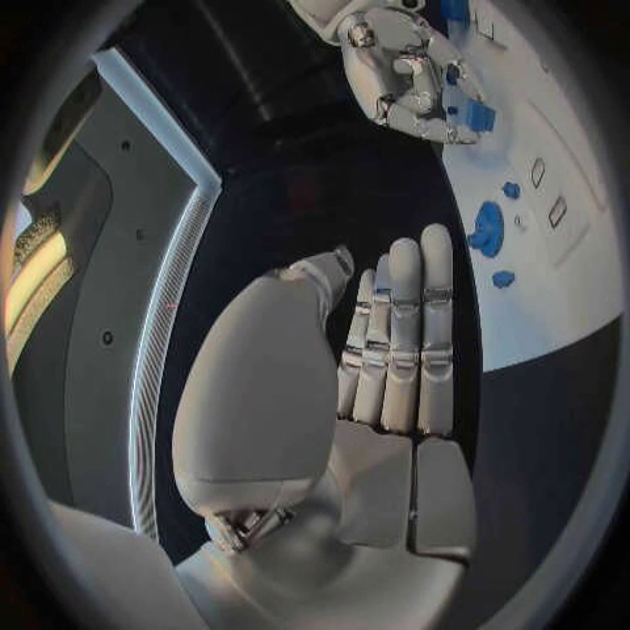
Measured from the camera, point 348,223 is 75 centimeters away.
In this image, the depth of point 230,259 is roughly 101 centimeters.
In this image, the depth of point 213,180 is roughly 144 centimeters.
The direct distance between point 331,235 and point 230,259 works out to 66 centimeters.
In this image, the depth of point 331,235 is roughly 77 centimeters.
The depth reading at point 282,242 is 88 centimeters.
